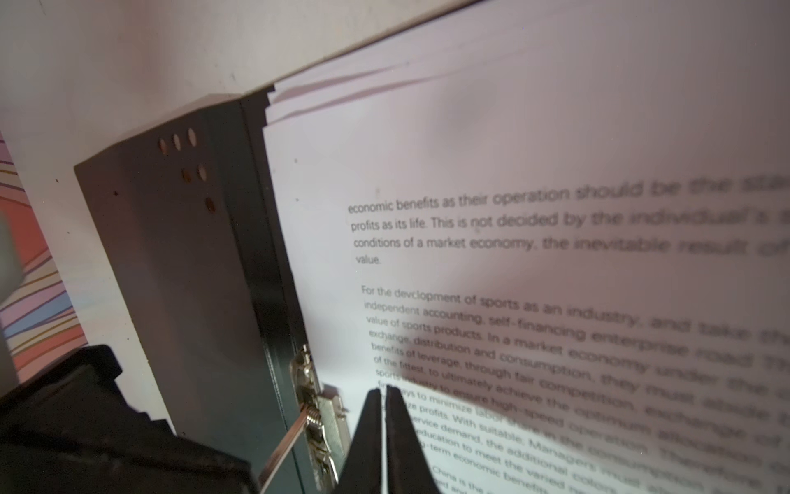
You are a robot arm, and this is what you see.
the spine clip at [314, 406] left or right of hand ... left
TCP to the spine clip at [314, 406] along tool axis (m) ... 0.031
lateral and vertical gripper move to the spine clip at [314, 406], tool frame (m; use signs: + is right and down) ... (-0.033, 0.046)
